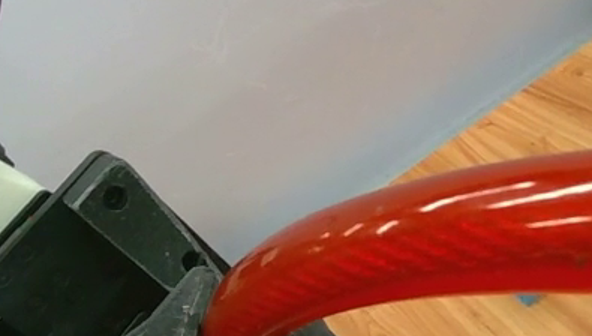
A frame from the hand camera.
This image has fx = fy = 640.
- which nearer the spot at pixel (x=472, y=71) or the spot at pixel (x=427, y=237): The spot at pixel (x=427, y=237)
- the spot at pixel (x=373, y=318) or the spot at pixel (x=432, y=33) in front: The spot at pixel (x=373, y=318)
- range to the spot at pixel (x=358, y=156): 33.1 inches
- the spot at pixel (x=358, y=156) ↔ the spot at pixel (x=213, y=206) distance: 7.9 inches
